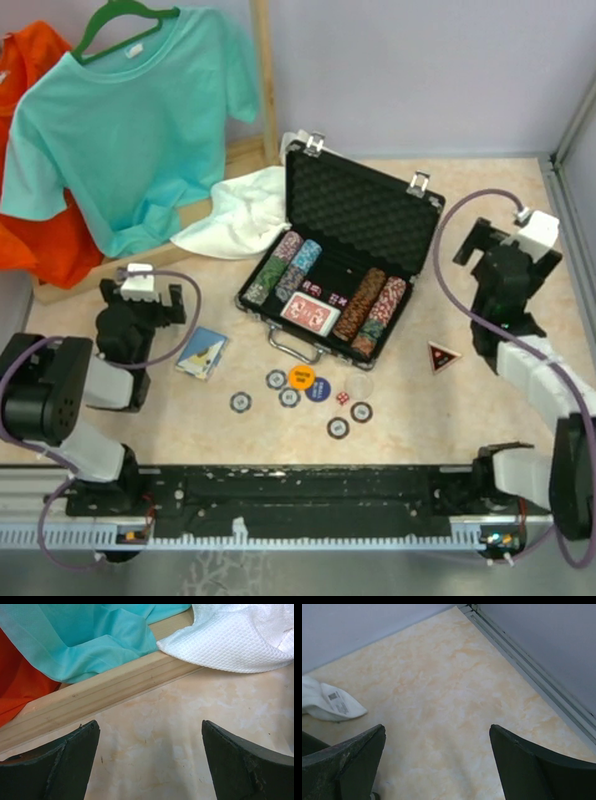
Distance from the claw tips to the white cloth at (307, 700) is estimated at 0.294 metres.
